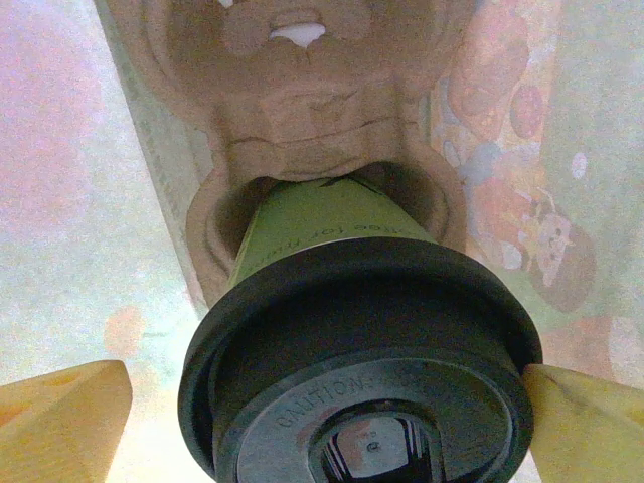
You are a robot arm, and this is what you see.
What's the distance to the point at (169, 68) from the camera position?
5.4in.
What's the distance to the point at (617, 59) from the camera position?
6.5in.
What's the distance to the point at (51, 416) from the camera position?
2.7in.
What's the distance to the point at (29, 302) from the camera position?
8.5in.
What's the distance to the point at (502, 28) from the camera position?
6.2in.
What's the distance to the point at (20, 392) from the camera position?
2.9in.
